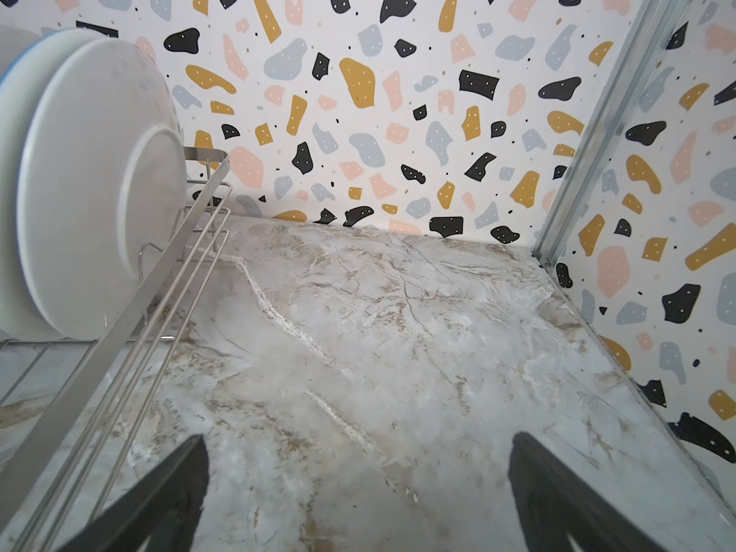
Q: Find which of pixel <534, 327> and pixel <577, 375> lies farther from the camera.
A: pixel <534, 327>
Q: Can you tell how far pixel <43, 289> is from the camera? Measure in mm.
A: 159
Q: Could you estimate how far pixel <163, 428> is from the camera? Measure in mm.
A: 215
